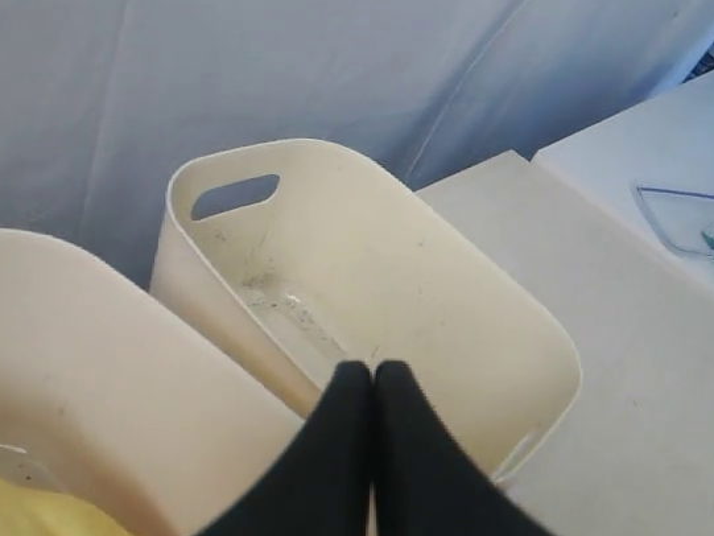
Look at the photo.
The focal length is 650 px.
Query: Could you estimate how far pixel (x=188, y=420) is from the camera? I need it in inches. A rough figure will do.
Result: 12 inches
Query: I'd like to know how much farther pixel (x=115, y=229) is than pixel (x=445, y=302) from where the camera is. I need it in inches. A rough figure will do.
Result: 6 inches
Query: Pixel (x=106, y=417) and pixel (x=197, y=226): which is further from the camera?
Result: pixel (x=197, y=226)
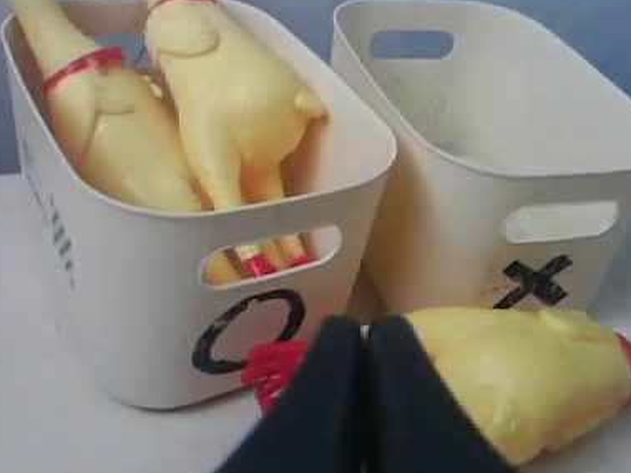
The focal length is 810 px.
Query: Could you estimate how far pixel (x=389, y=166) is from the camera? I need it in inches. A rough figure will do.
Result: 17 inches
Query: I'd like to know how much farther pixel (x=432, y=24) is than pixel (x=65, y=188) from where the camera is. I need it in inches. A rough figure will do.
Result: 9 inches
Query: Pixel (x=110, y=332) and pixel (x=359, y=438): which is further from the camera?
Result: pixel (x=110, y=332)
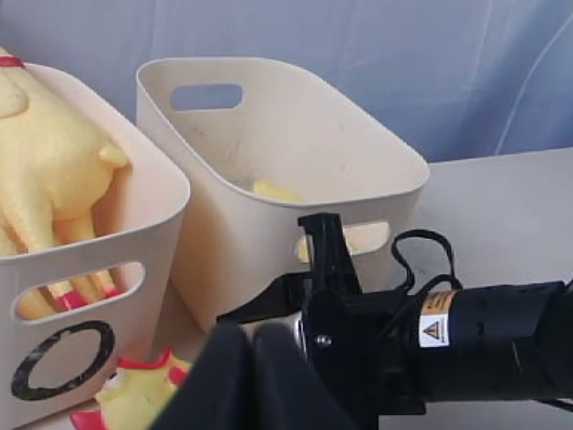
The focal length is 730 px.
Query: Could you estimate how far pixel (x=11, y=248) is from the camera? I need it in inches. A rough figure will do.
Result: 18 inches
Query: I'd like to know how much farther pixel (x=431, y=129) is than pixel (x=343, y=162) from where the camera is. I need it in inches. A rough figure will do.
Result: 16 inches
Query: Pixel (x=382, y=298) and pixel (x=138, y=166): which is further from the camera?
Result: pixel (x=138, y=166)
